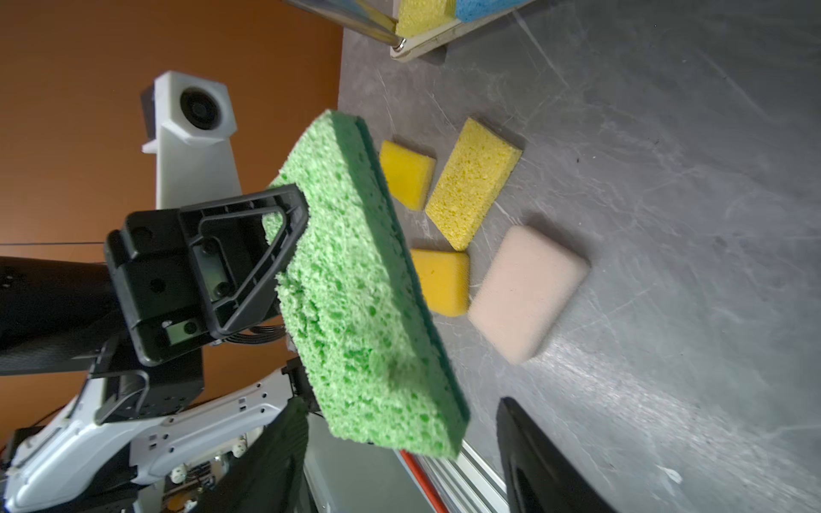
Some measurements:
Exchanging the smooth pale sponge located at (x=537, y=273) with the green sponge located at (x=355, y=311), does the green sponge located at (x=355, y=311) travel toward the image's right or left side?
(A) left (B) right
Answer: (B)
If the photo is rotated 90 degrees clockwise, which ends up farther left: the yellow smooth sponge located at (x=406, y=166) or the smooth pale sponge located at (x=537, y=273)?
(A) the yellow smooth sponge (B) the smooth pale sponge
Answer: (B)
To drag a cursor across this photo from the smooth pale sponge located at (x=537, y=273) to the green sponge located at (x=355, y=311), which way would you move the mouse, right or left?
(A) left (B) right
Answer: (A)
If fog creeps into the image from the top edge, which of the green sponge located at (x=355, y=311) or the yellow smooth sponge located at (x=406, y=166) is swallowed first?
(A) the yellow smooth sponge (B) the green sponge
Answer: (A)
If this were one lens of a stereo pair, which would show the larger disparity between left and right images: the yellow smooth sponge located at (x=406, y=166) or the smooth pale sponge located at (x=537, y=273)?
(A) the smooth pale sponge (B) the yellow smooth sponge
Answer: (A)
